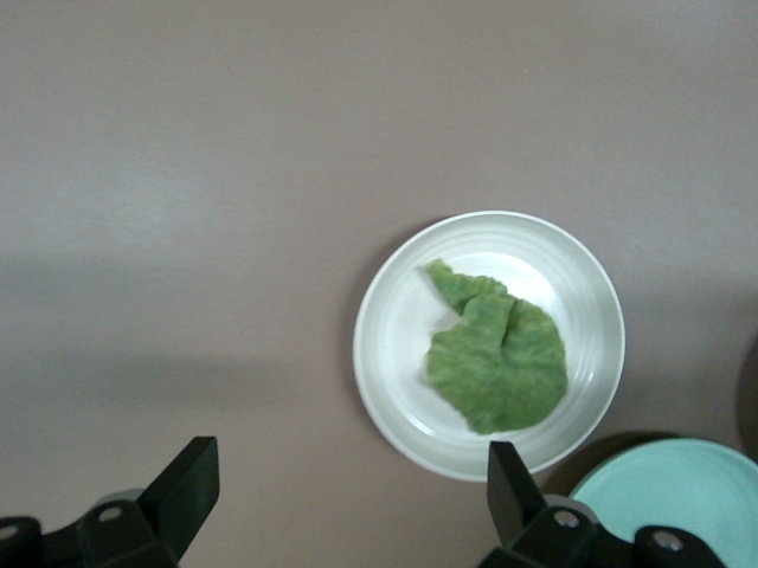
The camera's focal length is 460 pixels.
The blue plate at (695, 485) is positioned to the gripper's right.
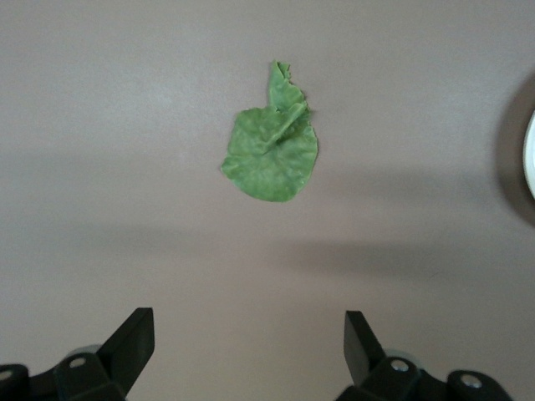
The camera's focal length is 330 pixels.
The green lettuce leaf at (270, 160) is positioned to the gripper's right.
